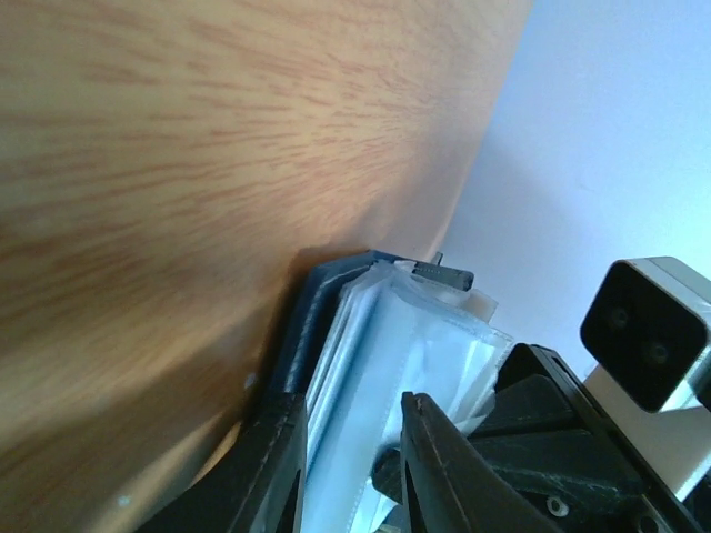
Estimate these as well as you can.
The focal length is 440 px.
Tell me how far into the scene the point at (680,158) sits, measured from the camera. Report lengths in inches. Answer: 22.1 inches from the camera.
Distance of the point at (324,116) from the lens in inches? Answer: I'd estimate 3.0 inches.
Identify whichever of the point at (631,51) and the point at (447,460) lies farther from the camera. Answer: Looks like the point at (631,51).
